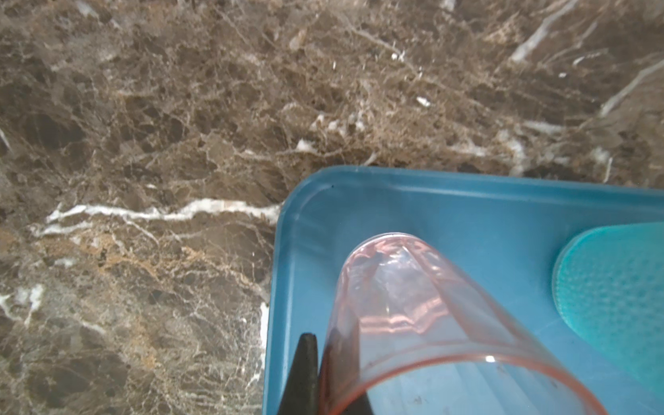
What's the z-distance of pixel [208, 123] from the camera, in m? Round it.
0.15 m.
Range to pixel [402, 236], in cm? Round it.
15 cm.
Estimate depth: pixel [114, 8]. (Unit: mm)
148 mm.
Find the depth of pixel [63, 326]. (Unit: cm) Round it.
16 cm.
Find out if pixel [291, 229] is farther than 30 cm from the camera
No.
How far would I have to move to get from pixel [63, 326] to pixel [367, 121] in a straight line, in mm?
223 mm.
